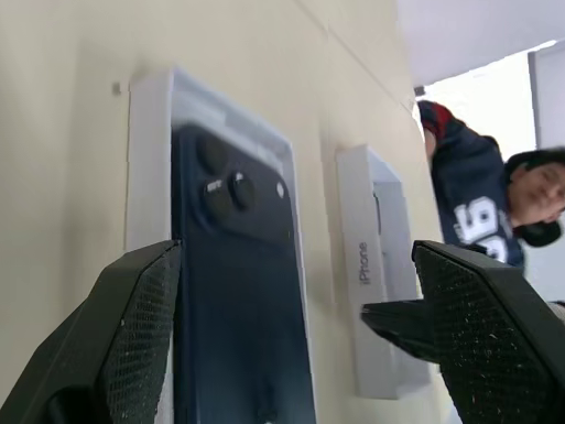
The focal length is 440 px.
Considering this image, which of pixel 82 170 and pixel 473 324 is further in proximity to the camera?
pixel 82 170

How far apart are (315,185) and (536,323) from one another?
0.252 metres

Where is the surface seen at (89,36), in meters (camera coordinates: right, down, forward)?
(-0.068, -0.062, 0.149)

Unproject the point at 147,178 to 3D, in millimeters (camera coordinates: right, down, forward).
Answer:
(-46, -11, 145)

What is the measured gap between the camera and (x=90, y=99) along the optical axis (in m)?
0.146

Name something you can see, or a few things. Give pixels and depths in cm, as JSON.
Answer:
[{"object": "lid", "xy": [372, 264], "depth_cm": 32.3}]

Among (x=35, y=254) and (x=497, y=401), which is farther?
(x=35, y=254)

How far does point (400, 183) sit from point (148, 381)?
375 mm

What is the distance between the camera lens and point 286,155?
0.775 feet

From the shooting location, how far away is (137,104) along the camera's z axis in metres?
0.159

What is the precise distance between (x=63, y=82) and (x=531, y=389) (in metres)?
0.146

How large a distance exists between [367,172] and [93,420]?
0.309m

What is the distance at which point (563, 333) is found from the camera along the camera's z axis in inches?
2.57

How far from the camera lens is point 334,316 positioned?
0.297 metres

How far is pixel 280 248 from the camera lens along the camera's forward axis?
19.2 centimetres

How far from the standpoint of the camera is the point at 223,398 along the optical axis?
134mm

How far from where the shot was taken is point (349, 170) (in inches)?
13.90

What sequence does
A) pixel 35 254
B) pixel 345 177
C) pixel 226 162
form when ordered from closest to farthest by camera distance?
pixel 35 254
pixel 226 162
pixel 345 177
